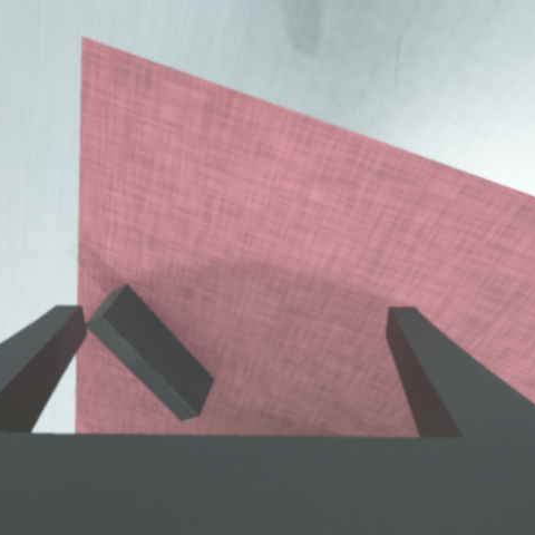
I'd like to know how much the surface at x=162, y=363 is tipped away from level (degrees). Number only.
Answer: 90
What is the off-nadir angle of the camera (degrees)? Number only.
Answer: 37
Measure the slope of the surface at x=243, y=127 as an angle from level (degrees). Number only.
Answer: 0
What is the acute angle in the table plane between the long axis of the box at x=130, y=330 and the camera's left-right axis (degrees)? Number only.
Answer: 55
